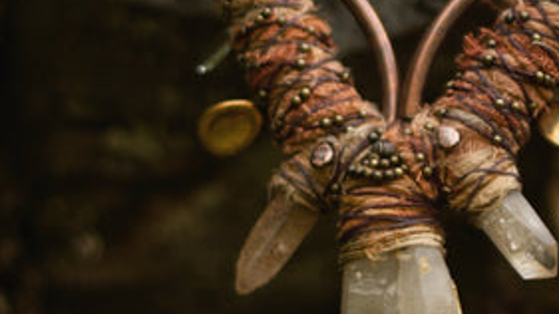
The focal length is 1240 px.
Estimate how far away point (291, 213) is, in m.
0.314
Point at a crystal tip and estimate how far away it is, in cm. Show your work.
Position in the image: (520, 237)
Opposite edges: (494, 203), (550, 277)
Apparent span = √((550 − 494)² + (277 − 203)²) = 93 px
Real span ≈ 2.3 cm
Distance from the camera = focal length × real span / apparent span = 1240 × 2.3 / 93 = 30.7 cm
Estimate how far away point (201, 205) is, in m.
0.427
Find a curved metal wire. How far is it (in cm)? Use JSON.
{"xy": [359, 12], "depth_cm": 32.7}
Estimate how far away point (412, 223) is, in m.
0.301
